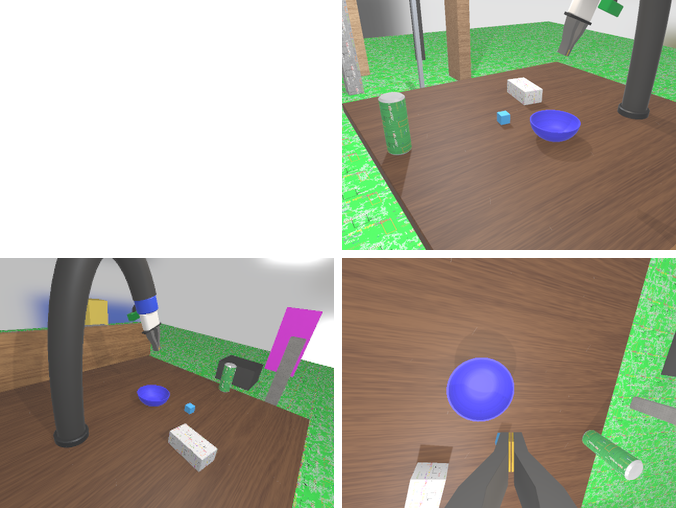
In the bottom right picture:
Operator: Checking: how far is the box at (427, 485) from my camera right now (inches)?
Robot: Around 11.1 in.
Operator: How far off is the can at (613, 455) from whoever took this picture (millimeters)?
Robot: That's 343 mm.
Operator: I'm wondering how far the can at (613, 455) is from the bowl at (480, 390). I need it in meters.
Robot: approx 0.358 m
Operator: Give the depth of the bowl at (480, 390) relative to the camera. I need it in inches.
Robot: Approximately 12.1 in.
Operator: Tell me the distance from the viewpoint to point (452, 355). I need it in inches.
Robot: About 11.0 in.
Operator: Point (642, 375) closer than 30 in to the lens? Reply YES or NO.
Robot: NO
